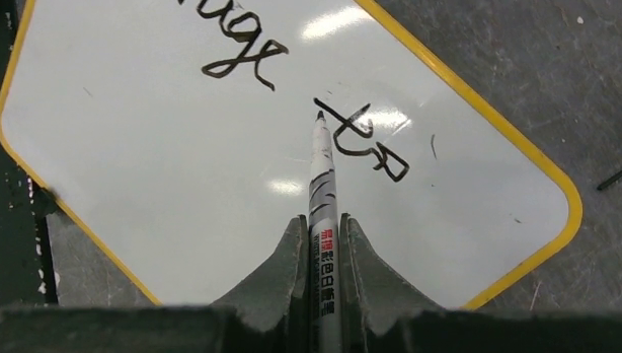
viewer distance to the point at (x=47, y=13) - 31.9 cm
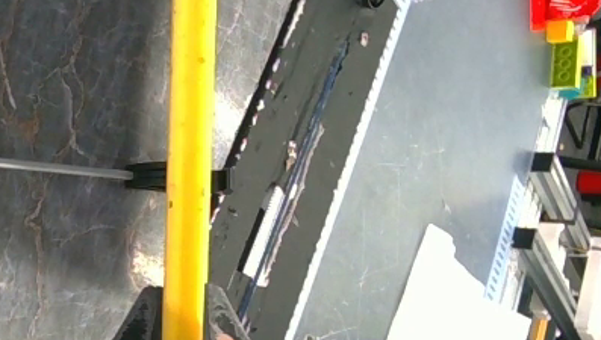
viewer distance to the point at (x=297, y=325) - 49.9 cm
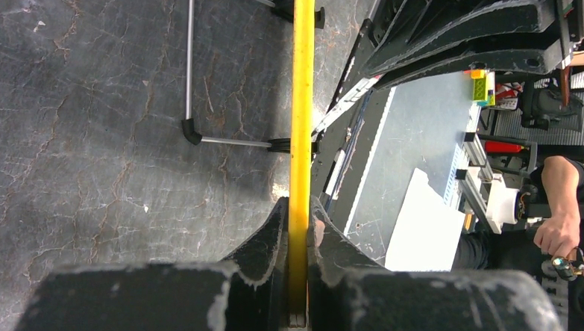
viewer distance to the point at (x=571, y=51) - 19.3 cm
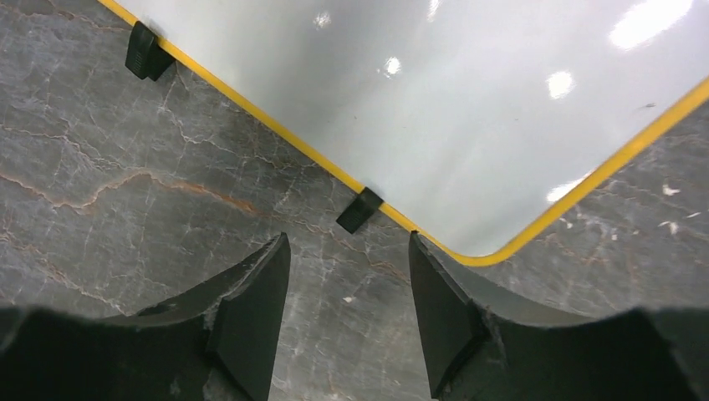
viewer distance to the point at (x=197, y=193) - 22.5 cm
